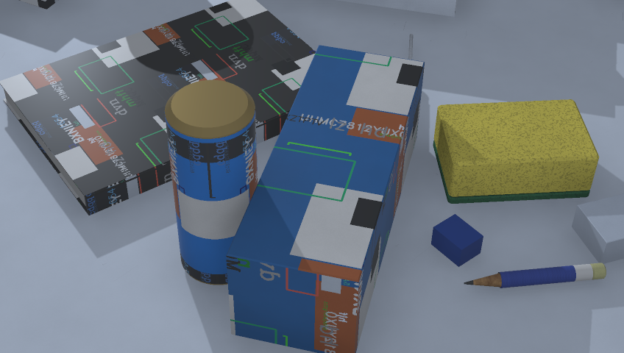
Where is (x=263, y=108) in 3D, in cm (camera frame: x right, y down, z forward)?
(-3.7, -5.2, 77.0)

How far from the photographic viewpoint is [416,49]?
0.862 metres

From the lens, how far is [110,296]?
65.4 centimetres

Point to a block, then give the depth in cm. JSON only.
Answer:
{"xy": [457, 240], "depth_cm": 67.2}

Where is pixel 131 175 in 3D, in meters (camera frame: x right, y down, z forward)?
(-0.128, -0.001, 0.712)

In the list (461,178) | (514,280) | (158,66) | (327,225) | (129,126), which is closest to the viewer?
(327,225)

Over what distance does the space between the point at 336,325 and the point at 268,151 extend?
20.1 centimetres

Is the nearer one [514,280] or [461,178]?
[514,280]

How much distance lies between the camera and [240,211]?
62.0 cm

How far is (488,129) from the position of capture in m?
0.722

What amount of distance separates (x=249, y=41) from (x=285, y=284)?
0.306 meters

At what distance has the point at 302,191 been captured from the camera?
24.49 inches

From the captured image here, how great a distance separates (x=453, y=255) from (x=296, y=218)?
0.129 m

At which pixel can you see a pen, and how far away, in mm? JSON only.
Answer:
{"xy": [542, 276], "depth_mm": 659}

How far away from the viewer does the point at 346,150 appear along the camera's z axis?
0.651m

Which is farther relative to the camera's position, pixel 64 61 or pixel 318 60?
pixel 64 61

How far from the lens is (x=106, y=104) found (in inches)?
30.38

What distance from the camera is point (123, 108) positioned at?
2.519ft

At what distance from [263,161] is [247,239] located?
0.169 metres
